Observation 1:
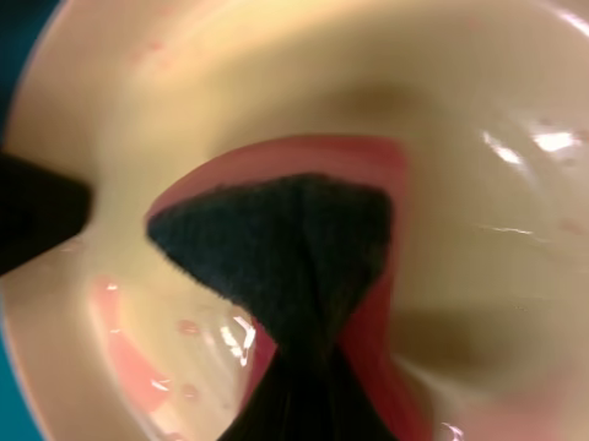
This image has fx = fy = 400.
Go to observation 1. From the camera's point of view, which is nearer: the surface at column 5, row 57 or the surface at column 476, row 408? The surface at column 476, row 408.
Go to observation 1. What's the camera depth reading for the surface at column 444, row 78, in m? About 0.086 m.
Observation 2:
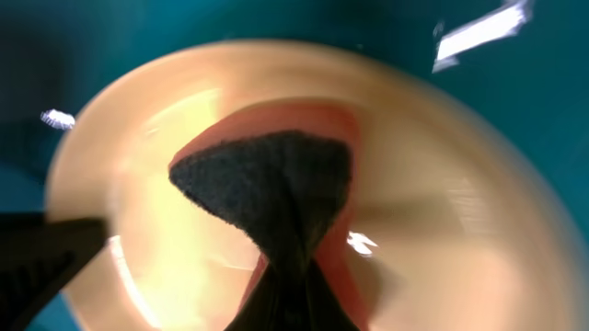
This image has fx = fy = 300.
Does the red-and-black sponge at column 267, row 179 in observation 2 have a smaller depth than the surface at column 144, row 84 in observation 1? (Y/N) Y.
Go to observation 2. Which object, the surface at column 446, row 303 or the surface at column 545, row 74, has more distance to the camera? The surface at column 446, row 303.
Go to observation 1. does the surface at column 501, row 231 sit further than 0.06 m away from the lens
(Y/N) Y.
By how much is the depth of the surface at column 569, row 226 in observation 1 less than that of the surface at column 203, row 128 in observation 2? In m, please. 0.028 m.
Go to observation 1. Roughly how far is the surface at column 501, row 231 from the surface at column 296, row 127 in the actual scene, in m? About 0.054 m.
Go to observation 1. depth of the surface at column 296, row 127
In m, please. About 0.098 m.
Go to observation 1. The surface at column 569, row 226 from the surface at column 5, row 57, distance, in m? About 0.159 m.
